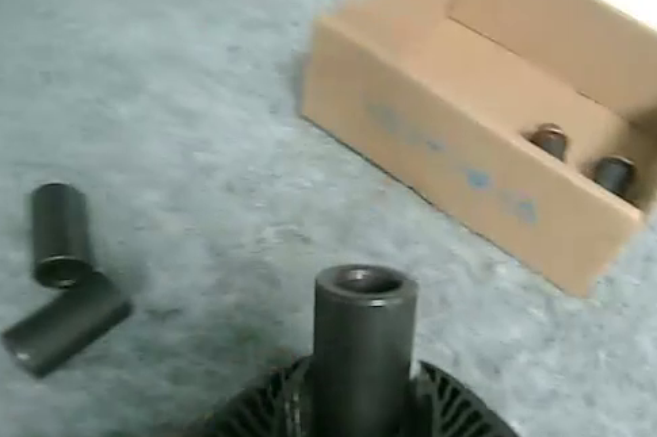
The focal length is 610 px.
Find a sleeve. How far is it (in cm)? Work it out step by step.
Location: (365, 364)
Opposite edges: (312, 365), (411, 372)
Size in pixels = √((411 − 312)² + (372 − 365)²) = 99 px
Real size ≈ 1.8 cm
Distance from the camera = focal length × real size / size in pixels = 610 × 1.8 / 99 = 11.1 cm
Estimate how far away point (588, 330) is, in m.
0.249
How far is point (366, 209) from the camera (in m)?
0.261
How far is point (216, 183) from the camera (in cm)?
24.9
